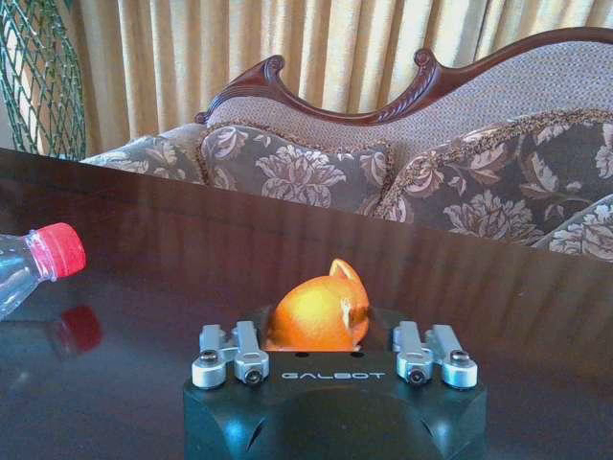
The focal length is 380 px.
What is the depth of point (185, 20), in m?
1.995
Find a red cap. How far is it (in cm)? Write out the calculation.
Location: (62, 254)
Edge pixels: (48, 225), (68, 275)
Span in the image = √((68 − 48)² + (275 − 225)²) = 54 px
Actual span ≈ 3.2 cm
Depth = focal length × actual span / span in the image = 380 × 3.2 / 54 = 22.5 cm
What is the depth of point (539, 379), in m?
0.209
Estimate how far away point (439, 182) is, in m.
1.198
